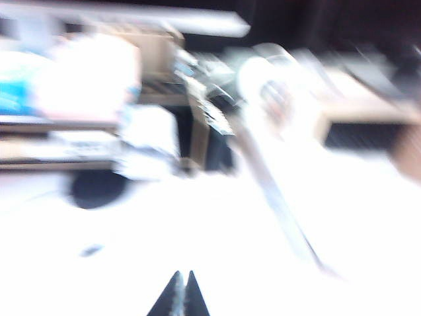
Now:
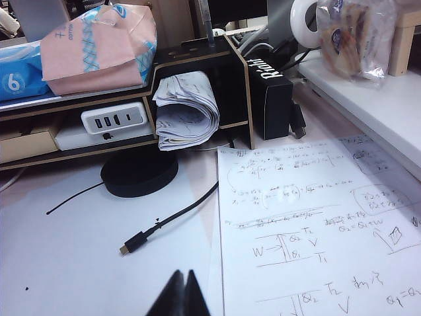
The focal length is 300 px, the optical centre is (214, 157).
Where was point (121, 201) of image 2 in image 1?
[80, 212]
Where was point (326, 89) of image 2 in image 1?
[258, 144]
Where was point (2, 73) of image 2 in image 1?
out of view
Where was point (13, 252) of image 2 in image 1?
out of view
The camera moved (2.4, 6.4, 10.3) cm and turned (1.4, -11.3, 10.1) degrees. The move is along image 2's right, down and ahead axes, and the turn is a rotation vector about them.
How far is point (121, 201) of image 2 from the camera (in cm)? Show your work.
In image 1: (80, 212)
Lens distortion: small
Without the rotation = (80, 212) rotated by (-1.4, 11.3, -10.1) degrees = (157, 232)
Parallax in x = 157 − 121 = 36 px
Pixels from centre = 157 − 214 = -57 px
Depth = (focal length × move right − pixels from centre × move ahead) / parallax = (300 × 2.4 − (-57) × 10.3) / 36 = (720 − (-587.1)) / 36 = 1307.1 / 36 = 36.3 cm
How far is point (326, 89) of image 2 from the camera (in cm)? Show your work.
In image 1: (258, 144)
Lens distortion: small
Without the rotation = (258, 144) rotated by (-1.4, 11.3, -10.1) degrees = (318, 138)
Parallax in y = 138 − 89 = 49 px
Pixels from centre = 138 − 157 = -19 px
Depth = (focal length × move down − pixels from centre × move ahead) / parallax = (300 × 6.4 − (-19) × 10.3) / 49 = (1920 − (-195.7)) / 49 = 2115.7 / 49 = 43.2 cm
